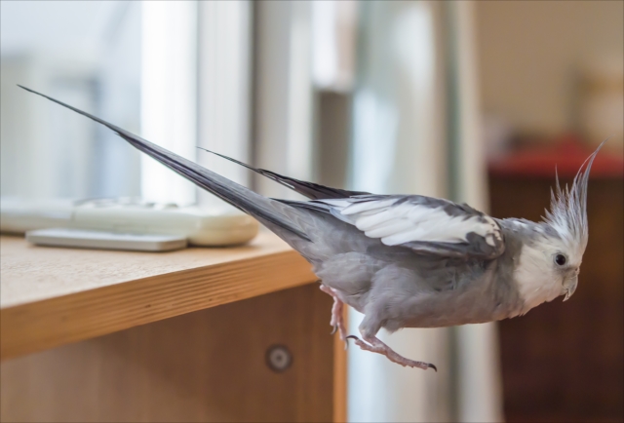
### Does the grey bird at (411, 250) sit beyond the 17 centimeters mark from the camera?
yes

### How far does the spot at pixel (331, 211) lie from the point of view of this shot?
44.5 centimeters

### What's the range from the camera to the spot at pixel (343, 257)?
44.0 centimeters

